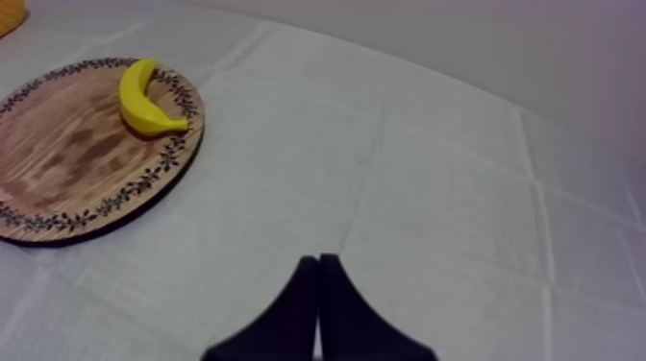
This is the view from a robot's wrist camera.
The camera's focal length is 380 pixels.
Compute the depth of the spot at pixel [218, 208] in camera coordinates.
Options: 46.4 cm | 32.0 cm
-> 32.0 cm
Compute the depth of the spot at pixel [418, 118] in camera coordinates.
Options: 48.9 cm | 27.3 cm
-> 48.9 cm
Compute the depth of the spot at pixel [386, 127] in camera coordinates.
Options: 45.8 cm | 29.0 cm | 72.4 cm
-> 45.8 cm
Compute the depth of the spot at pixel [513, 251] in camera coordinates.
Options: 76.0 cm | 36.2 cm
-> 36.2 cm
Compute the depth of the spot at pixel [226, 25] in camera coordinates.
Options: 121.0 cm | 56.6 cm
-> 56.6 cm
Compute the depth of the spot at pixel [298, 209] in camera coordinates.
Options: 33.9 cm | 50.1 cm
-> 33.9 cm
